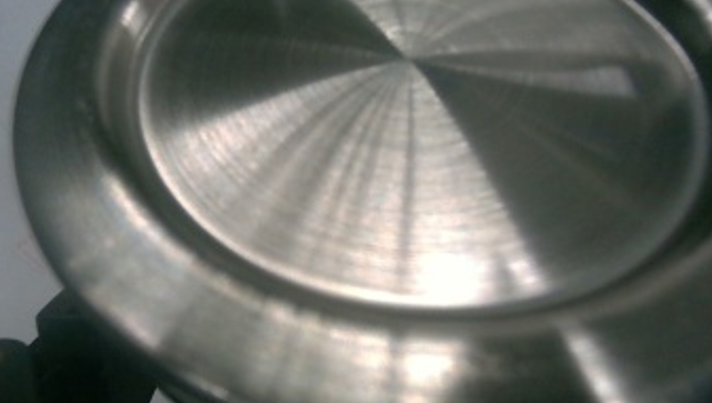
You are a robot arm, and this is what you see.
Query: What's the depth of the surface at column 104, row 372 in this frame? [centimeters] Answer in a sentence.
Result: In this image, the depth of the surface at column 104, row 372 is roughly 6.5 centimeters.
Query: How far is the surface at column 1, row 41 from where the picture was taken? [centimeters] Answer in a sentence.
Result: The surface at column 1, row 41 has a depth from the camera of 29.3 centimeters.
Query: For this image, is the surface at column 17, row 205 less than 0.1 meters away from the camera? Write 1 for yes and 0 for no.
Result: 0
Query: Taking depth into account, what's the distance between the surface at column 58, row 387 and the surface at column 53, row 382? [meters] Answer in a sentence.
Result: The estimated distance from the surface at column 53, row 382 to the surface at column 58, row 387 is 0.001 meters.
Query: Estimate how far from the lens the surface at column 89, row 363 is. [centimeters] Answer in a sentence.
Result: The surface at column 89, row 363 lies at roughly 6.4 centimeters from the camera.
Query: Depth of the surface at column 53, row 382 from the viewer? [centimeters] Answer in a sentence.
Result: The distance from the camera to the surface at column 53, row 382 is 6.4 centimeters.
